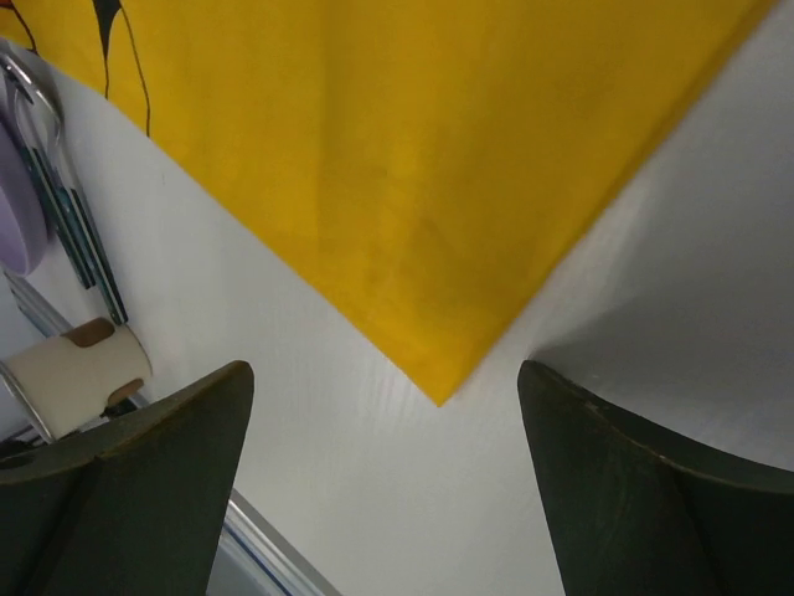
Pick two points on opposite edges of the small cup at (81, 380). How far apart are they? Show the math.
Real size ≈ 6.7 cm
Endpoints: (57, 337), (100, 413)
Size in the image = √((100 − 57)² + (413 − 337)²) = 87 px
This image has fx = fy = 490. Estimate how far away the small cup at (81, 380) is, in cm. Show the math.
Distance = focal length × real size ÷ size in the image = 490 × 6.7 ÷ 87 = 37.7 cm
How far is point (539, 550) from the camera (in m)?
0.183
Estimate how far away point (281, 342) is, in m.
0.234
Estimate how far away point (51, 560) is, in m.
0.062
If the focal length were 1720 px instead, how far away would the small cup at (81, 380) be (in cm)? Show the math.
Distance = focal length × real size ÷ size in the image = 1720 × 6.7 ÷ 87 = 132.5 cm
